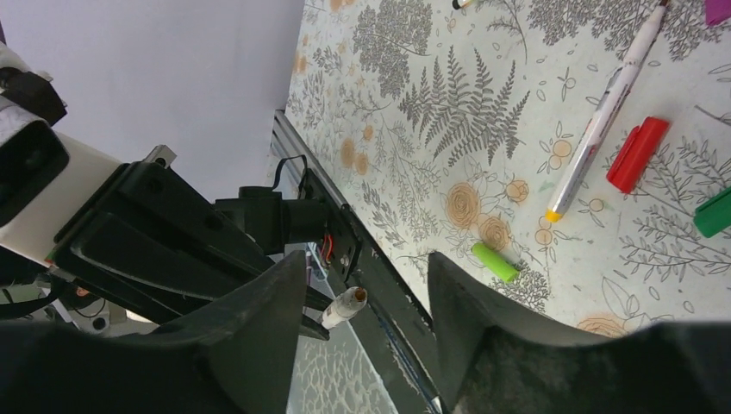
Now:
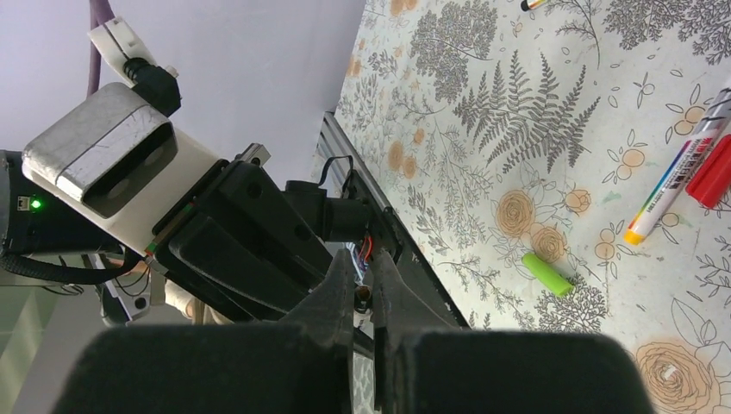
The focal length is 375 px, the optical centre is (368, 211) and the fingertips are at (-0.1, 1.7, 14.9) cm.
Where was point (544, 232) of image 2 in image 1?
[490, 222]
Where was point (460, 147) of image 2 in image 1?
[408, 142]
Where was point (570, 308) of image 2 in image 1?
[517, 292]
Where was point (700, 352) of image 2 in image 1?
[627, 324]
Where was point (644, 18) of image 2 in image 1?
[562, 15]
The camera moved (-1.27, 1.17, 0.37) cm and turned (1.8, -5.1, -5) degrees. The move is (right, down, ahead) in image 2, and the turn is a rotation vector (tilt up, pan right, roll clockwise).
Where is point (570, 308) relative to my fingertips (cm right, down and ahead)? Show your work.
In image 1: (517, 292)
Lens distortion: small
Without the rotation = (517, 292) rotated by (-1.8, 5.1, 5) degrees = (550, 323)
Parallax in x = 550 - 570 = -20 px
Pixels from centre = 550 - 368 = 182 px
Depth = (focal length * move right - pixels from centre * move ahead) / parallax = (375 * (-1.27) - 182 * 0.37) / (-20) = (-476.25 - 67.34) / (-20) = -543.59 / (-20) = 27.2 cm
Right of the camera = (x - centre x) * depth / focal length = (570 - 368) * 27.2 / 375 = 14.7 cm
Down from the camera = (y - centre y) * depth / focal length = (308 - 211) * 27.2 / 375 = 7.0 cm
Offset = (right, down, depth) - fingertips = (14.7, 7.0, 27.2) - (-0.1, 1.7, 14.9) = (14.8, 5.3, 12.3) cm
Would closing now pinch that exact spot? no
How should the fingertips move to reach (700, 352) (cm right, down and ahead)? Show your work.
In image 1: (627, 324)
Lens distortion: small
Without the rotation = (627, 324) rotated by (-1.8, 5.1, 5) degrees = (670, 371)
Parallax in x = 670 - 700 = -30 px
Pixels from centre = 670 - 368 = 302 px
Depth = (focal length * move right - pixels from centre * move ahead) / parallax = (375 * (-1.27) - 302 * 0.37) / (-30) = (-476.25 - 111.74) / (-30) = -587.99 / (-30) = 19.6 cm
Right of the camera: about 17.5 cm
Down from the camera: about 7.4 cm
Offset = (right, down, depth) - fingertips = (17.5, 7.4, 19.6) - (-0.1, 1.7, 14.9) = (17.6, 5.7, 4.7) cm
Would closing now pinch that exact spot? no
